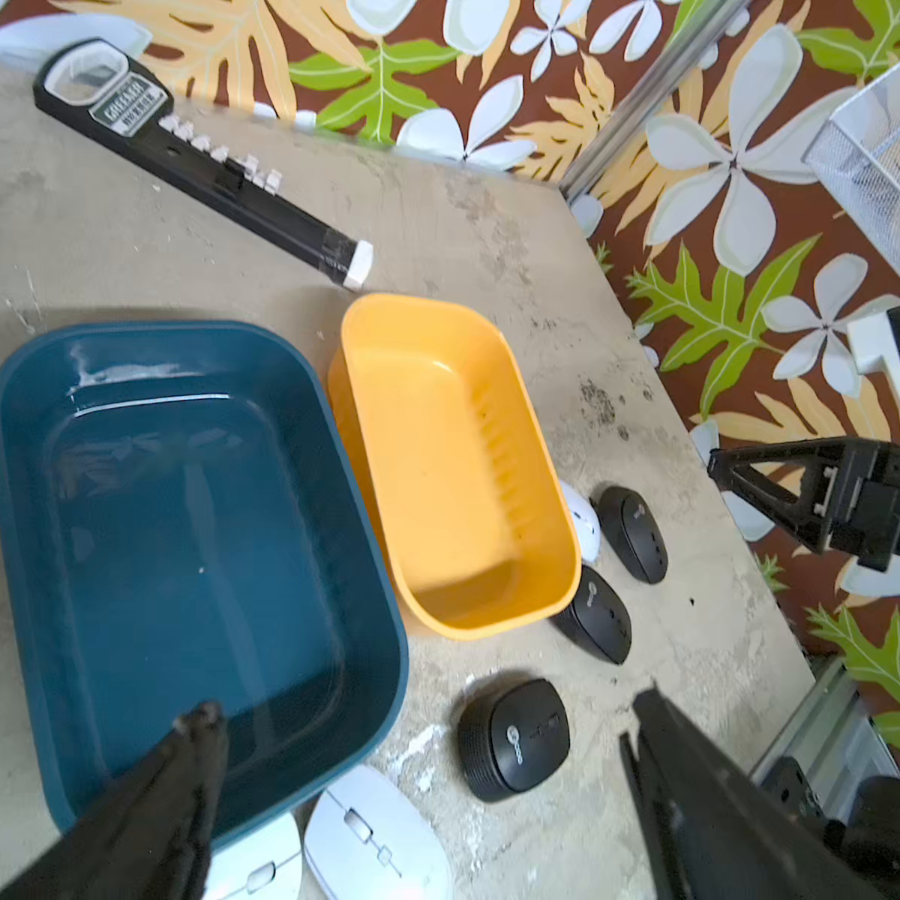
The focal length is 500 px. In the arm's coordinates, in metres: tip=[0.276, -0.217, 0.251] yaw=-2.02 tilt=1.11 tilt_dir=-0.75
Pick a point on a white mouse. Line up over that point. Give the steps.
White mouse: at (372, 845)
Where the gripper would land: (212, 759)
Error right in the image: about 0.085 m
Error up in the image: about -0.037 m
Image right, in the arm's axes = (cos(yaw), sin(yaw)) = (cos(-2.02), sin(-2.02)) = (-0.434, -0.901)
Image up, in the arm's axes = (-sin(yaw), cos(yaw)) = (0.901, -0.434)
Move = error right * image right + error up * image up = 0.085 * (-0.434, -0.901) + (-0.037) * (0.901, -0.434) = (-0.070, -0.061) m
New position = tip + move = (0.276, -0.217) + (-0.070, -0.061) = (0.206, -0.278) m
Distance to move = sqrt((-0.070)^2 + (-0.061)^2) = 0.093 m
Lined up already (within 0.02 m)? 0.093 >= 0.02, so no
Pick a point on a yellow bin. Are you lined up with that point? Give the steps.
Yellow bin: at (442, 439)
Where the gripper would land: (212, 759)
Error right in the image: about 0.136 m
Error up in the image: about 0.227 m
Image right, in the arm's axes = (cos(yaw), sin(yaw)) = (cos(-2.02), sin(-2.02)) = (-0.434, -0.901)
Image up, in the arm's axes = (-sin(yaw), cos(yaw)) = (0.901, -0.434)
Move = error right * image right + error up * image up = 0.136 * (-0.434, -0.901) + 0.227 * (0.901, -0.434) = (0.146, -0.221) m
New position = tip + move = (0.276, -0.217) + (0.146, -0.221) = (0.422, -0.438) m
Distance to move = sqrt(0.146^2 + (-0.221)^2) = 0.265 m
Lined up (within 0.02 m)? 0.265 >= 0.02, so no
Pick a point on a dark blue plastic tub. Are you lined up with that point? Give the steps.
Dark blue plastic tub: at (197, 570)
Where the gripper would land: (212, 759)
Error right in the image: about -0.030 m
Error up in the image: about 0.090 m
Image right, in the arm's axes = (cos(yaw), sin(yaw)) = (cos(-2.02), sin(-2.02)) = (-0.434, -0.901)
Image up, in the arm's axes = (-sin(yaw), cos(yaw)) = (0.901, -0.434)
Move = error right * image right + error up * image up = -0.030 * (-0.434, -0.901) + 0.090 * (0.901, -0.434) = (0.094, -0.012) m
New position = tip + move = (0.276, -0.217) + (0.094, -0.012) = (0.370, -0.229) m
Distance to move = sqrt(0.094^2 + (-0.012)^2) = 0.095 m
Lined up (within 0.02 m)? 0.095 >= 0.02, so no
